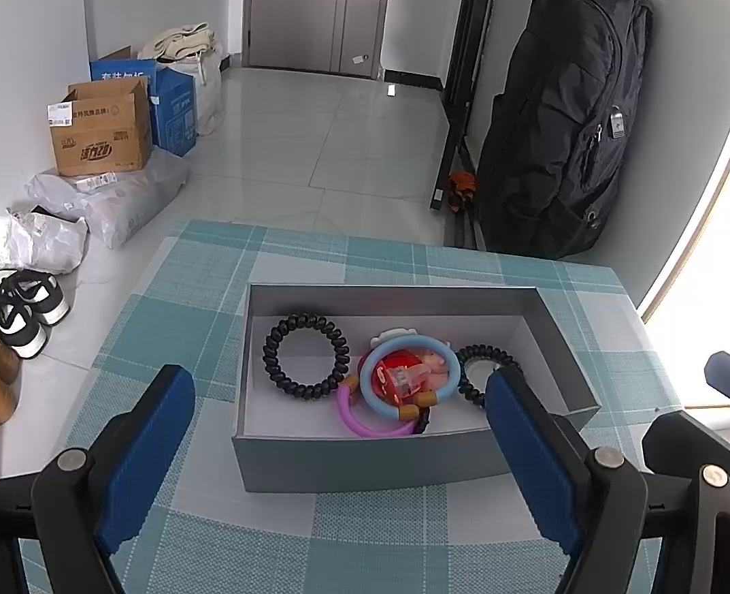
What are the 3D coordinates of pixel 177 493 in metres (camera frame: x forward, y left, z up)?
(0.185, 0.094, -0.104)

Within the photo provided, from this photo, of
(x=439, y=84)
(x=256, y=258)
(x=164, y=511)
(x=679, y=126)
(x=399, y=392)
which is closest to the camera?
(x=164, y=511)

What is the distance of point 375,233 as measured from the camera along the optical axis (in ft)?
3.592

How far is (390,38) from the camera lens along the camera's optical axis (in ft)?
6.799

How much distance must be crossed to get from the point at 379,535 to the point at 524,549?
81 mm

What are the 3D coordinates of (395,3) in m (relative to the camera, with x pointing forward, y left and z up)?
(1.922, -0.199, 1.626)

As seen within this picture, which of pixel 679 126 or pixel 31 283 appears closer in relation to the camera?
pixel 679 126

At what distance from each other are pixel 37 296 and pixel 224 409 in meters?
0.709

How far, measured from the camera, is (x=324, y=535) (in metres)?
0.185

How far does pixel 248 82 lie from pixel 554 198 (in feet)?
6.519

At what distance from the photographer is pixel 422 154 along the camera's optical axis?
151.9 cm

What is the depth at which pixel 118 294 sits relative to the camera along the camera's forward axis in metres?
0.812

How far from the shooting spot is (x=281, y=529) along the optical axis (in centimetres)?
18.3

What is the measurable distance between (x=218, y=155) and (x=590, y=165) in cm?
120.8

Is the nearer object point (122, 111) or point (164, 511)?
point (164, 511)

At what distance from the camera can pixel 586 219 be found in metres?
0.482

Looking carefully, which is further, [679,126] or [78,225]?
[78,225]

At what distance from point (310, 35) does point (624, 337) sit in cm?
240.0

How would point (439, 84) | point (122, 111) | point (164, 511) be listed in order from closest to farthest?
point (164, 511), point (122, 111), point (439, 84)

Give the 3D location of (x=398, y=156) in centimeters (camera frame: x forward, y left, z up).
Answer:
(148.4, -12.7, 51.5)

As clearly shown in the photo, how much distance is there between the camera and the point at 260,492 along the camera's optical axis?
0.194 m

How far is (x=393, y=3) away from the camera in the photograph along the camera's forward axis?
192.3cm

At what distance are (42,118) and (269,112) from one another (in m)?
1.032
